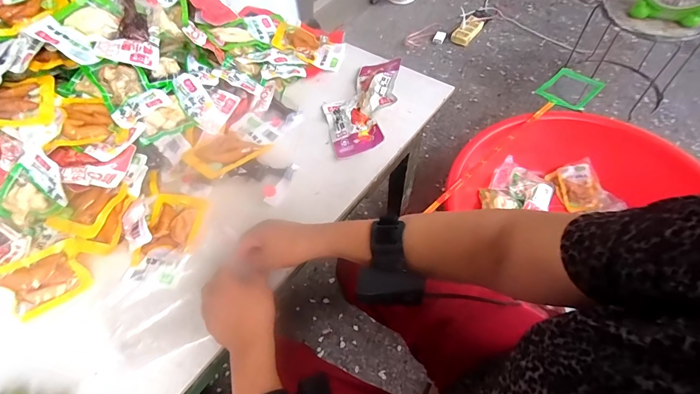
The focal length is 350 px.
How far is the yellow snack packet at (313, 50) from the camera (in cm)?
69.7
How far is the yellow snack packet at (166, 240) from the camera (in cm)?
49.0
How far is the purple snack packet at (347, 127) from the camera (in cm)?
58.7
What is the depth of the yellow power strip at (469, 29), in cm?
148.5
